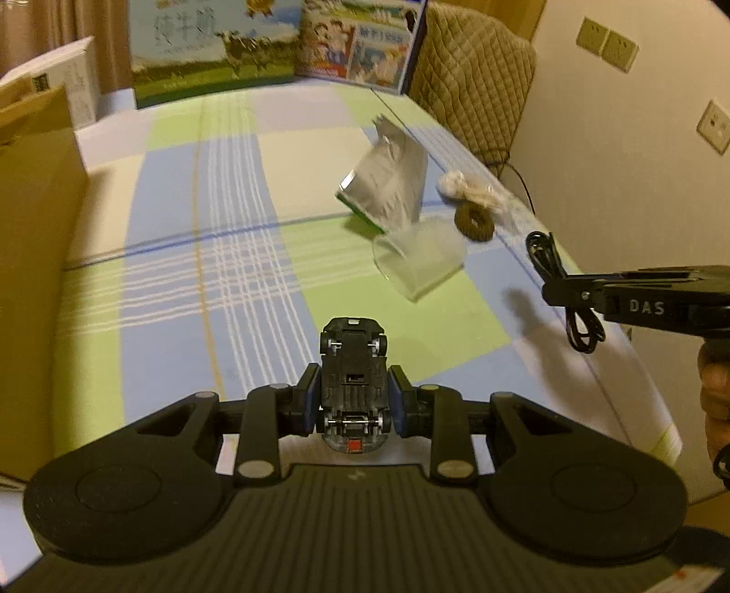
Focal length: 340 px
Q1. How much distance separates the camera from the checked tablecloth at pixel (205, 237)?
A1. The distance from the camera to the checked tablecloth at pixel (205, 237) is 10.7 inches.

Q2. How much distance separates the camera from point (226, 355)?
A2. The distance from the camera to point (226, 355) is 8.4 inches.

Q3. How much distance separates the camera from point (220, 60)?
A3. The distance from the camera to point (220, 60) is 16.1 inches.

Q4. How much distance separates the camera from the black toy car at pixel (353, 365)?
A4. The distance from the camera to the black toy car at pixel (353, 365) is 5.8 inches.

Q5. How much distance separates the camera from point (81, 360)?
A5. The distance from the camera to point (81, 360) is 7.2 inches.

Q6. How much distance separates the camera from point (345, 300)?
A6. The distance from the camera to point (345, 300) is 10.2 inches.

